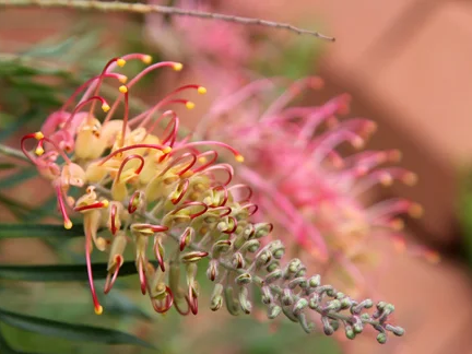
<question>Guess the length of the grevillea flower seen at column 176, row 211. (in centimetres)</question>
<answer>~11.4 centimetres</answer>
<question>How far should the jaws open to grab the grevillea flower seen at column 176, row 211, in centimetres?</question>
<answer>~6.0 centimetres</answer>
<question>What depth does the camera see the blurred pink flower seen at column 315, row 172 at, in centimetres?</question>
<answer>~37.8 centimetres</answer>
